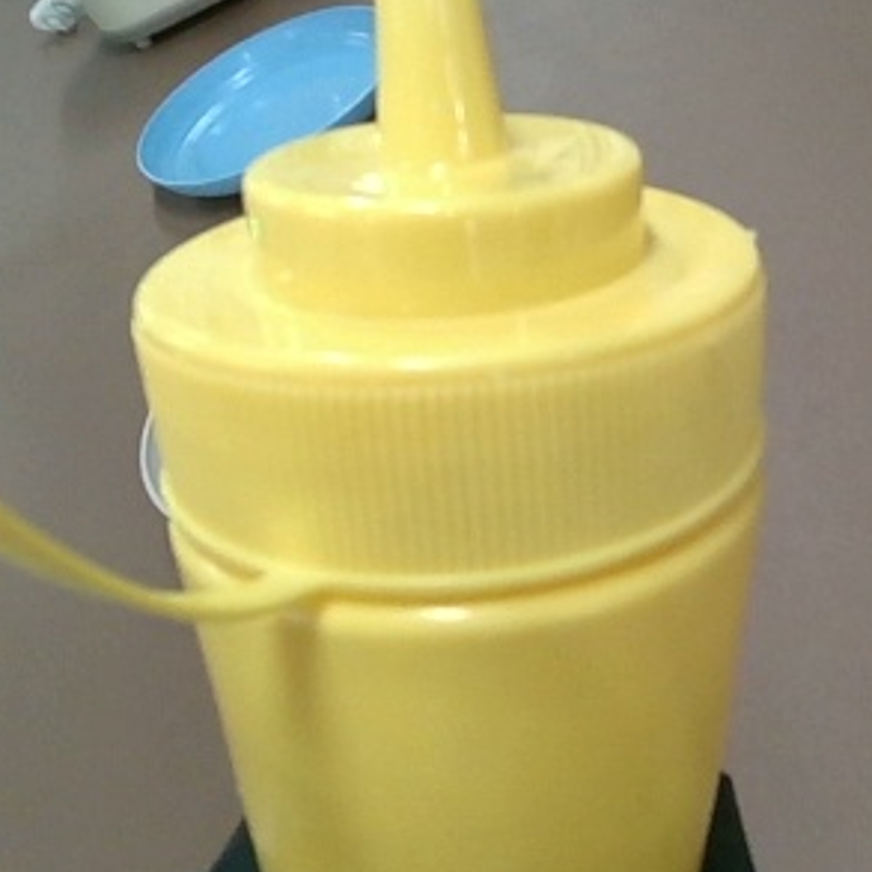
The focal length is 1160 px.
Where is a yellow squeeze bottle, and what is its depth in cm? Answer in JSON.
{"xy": [453, 388], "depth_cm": 7.7}
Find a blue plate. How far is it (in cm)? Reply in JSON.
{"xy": [302, 81], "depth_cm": 78.0}
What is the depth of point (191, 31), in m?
0.972
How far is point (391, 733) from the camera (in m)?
0.089
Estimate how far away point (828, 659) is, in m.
0.379
